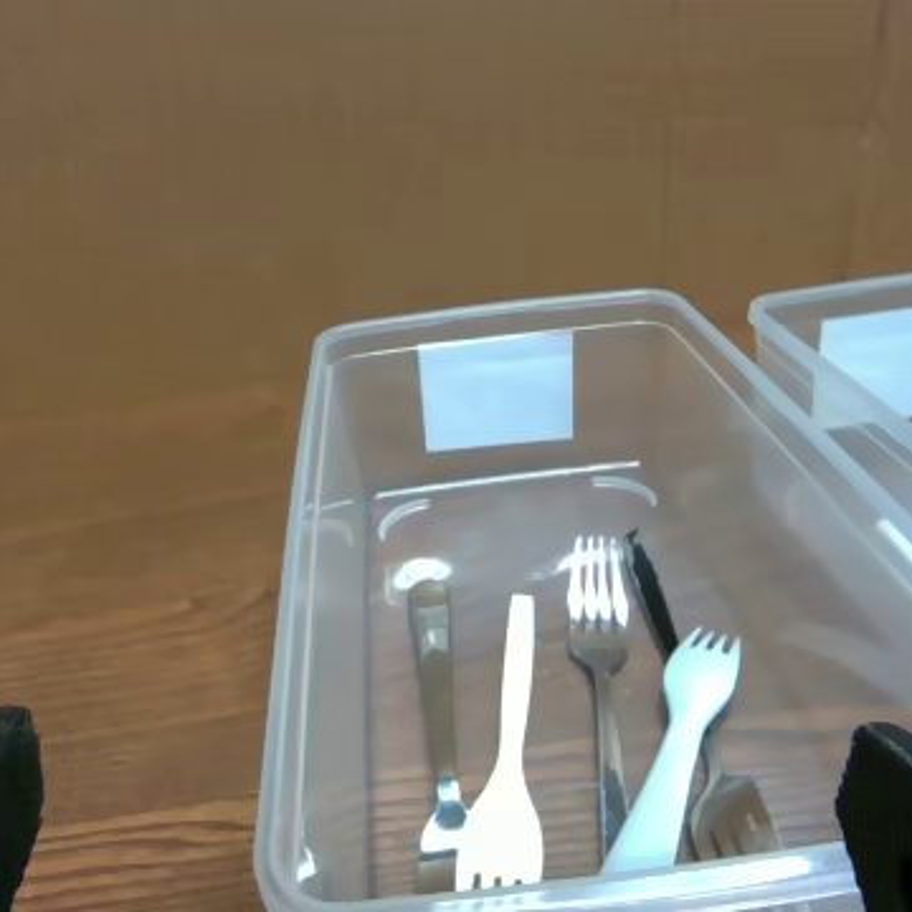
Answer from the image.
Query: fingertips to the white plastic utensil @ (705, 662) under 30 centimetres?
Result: Yes
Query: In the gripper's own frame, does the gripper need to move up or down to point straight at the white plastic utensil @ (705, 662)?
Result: Down
